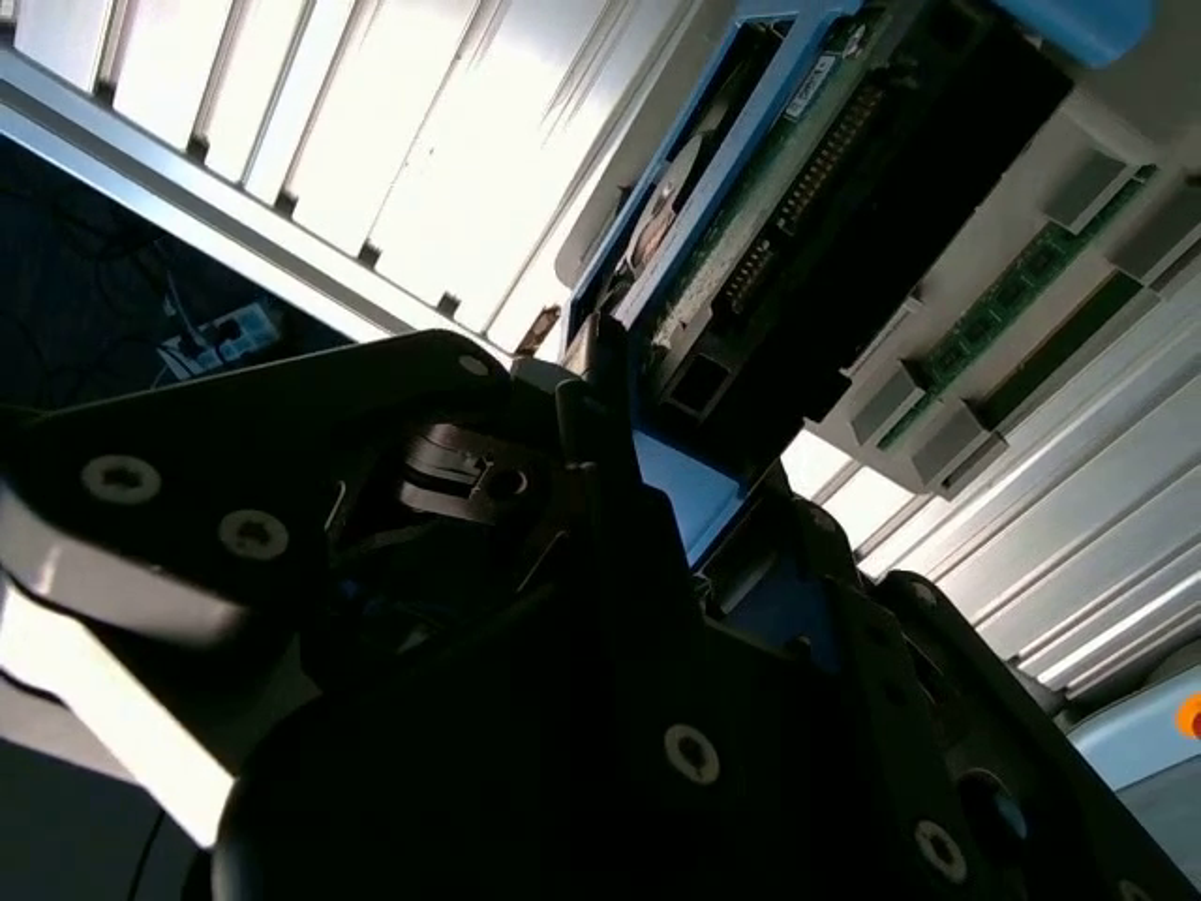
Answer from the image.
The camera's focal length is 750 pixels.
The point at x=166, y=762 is 272 millimeters above the tabletop.
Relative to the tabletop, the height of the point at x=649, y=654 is 257 millimeters.
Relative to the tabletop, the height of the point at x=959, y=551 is 0 millimeters.
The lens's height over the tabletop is 310 millimeters.
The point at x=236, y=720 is 270 millimeters above the tabletop.
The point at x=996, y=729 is 237 millimeters above the tabletop.
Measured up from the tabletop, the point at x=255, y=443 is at 244 millimeters.
